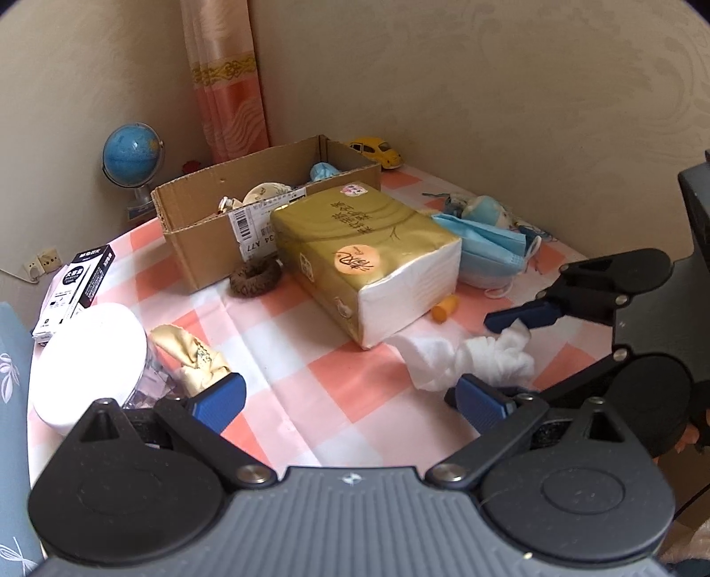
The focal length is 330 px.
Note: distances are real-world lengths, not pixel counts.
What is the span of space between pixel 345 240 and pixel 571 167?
0.267 metres

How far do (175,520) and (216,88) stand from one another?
90.1 centimetres

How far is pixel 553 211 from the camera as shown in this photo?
325 mm

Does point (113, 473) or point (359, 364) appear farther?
point (359, 364)

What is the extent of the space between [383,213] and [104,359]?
0.741ft

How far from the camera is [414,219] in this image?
249 millimetres

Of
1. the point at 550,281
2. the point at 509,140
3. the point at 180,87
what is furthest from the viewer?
the point at 180,87

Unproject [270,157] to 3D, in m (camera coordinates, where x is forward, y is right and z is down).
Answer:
(0.384, -0.102, -0.179)

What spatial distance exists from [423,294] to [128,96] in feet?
3.996

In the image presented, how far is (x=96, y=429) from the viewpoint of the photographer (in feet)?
0.224

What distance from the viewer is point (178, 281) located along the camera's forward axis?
311 mm

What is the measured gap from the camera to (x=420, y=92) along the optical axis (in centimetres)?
39.4

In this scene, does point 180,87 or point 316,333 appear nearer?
point 316,333

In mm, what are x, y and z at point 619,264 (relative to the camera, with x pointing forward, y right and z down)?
(152, 165, -21)

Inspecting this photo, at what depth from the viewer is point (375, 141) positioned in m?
0.466

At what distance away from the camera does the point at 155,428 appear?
0.081 metres

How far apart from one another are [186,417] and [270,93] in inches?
35.18

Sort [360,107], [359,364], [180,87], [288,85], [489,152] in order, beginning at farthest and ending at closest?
[180,87] > [288,85] > [360,107] > [489,152] > [359,364]

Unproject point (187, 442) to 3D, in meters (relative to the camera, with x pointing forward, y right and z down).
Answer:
(0.070, -0.041, 0.036)

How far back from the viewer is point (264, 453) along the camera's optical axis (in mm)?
182

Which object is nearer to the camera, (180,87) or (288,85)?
(288,85)

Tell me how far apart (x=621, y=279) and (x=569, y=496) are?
16.0 cm

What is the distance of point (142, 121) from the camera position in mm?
878
